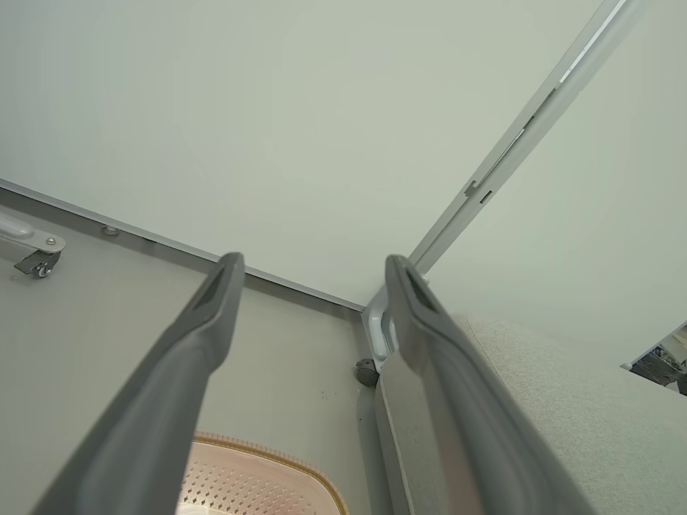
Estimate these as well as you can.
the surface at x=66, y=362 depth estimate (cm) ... 52.5
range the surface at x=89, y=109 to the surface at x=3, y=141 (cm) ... 19.0
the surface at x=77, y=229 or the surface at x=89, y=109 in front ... surface at x=89, y=109
